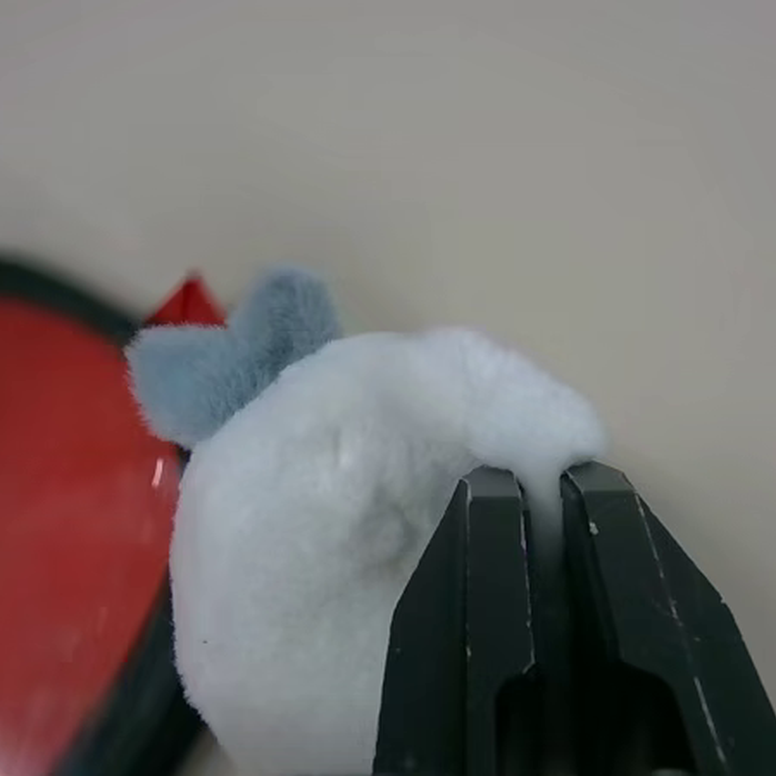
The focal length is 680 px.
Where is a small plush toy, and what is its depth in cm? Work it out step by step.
Position in the image: (323, 475)
Opposite edges: (176, 650), (440, 329)
Size in pixels = sqrt((440 - 176)**2 + (650 - 329)**2) = 416 px
Real size ~ 6.2 cm
Depth = focal length * real size / size in pixels = 680 * 6.2 / 416 = 10.1 cm
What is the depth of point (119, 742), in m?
0.15
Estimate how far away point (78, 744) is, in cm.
15.2
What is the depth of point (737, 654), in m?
0.06
